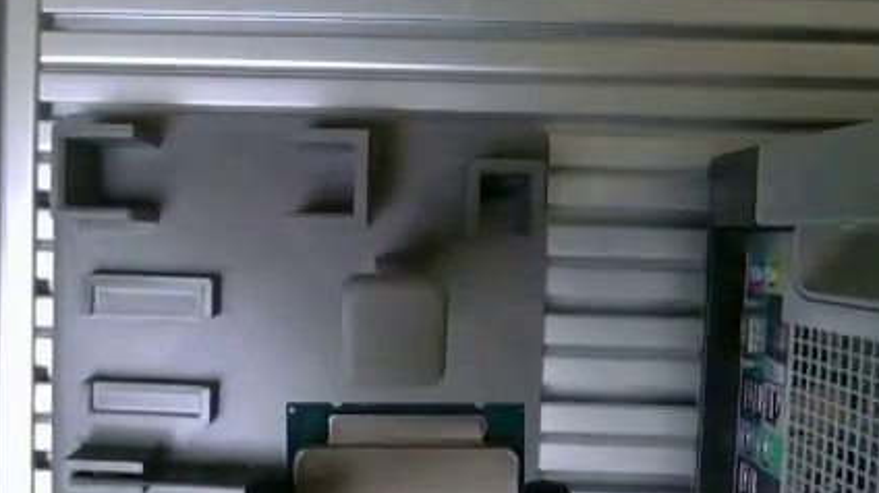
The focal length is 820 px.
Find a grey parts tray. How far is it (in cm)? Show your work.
Location: (256, 264)
Edges: (54, 343), (542, 343)
Span in pixels = 542 - 54 = 488 px
True span ≈ 21.3 cm
Depth = focal length * true span / span in pixels = 820 * 21.3 / 488 = 35.8 cm
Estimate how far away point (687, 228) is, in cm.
35.4
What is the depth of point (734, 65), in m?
0.350
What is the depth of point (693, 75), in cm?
35.2
